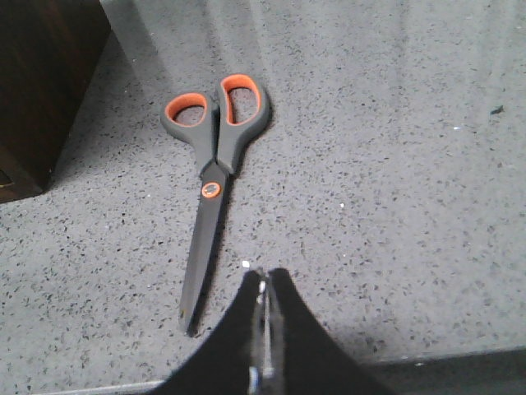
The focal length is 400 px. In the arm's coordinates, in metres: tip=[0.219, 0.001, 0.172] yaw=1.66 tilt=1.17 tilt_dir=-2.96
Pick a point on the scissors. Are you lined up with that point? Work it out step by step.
Scissors: at (218, 139)
Where the gripper would land if lowered straight down: (303, 380)
Error right in the picture ≈ -0.042 m
Error up in the picture ≈ 0.154 m
Picture right, in the arm's axes = (cos(yaw), sin(yaw)) = (cos(1.66), sin(1.66)) = (-0.089, 0.996)
Picture up, in the arm's axes = (-sin(yaw), cos(yaw)) = (-0.996, -0.089)
Move = error right · picture right + error up · picture up = -0.042 · (-0.089, 0.996) + 0.154 · (-0.996, -0.089) = (-0.150, -0.056) m
New position = tip + move = (0.219, 0.001) + (-0.150, -0.056) = (0.069, -0.055) m
Length of the move = √((-0.150)² + (-0.056)²) = 0.160 m
Lined up (within 0.02 m)? 0.160 ≥ 0.02, so no
